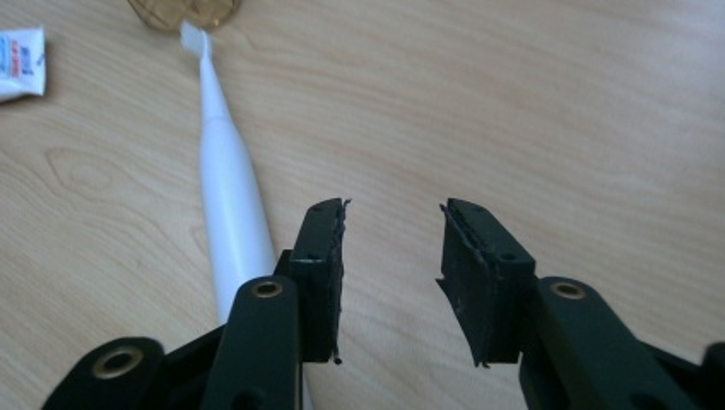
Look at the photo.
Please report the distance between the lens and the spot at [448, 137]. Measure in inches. 7.7 inches
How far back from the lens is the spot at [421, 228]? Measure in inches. 6.7 inches
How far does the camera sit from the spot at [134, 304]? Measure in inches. 6.0 inches
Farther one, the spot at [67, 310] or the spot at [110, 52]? the spot at [110, 52]
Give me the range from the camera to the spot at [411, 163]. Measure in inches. 7.4 inches
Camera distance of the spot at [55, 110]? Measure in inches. 8.2 inches
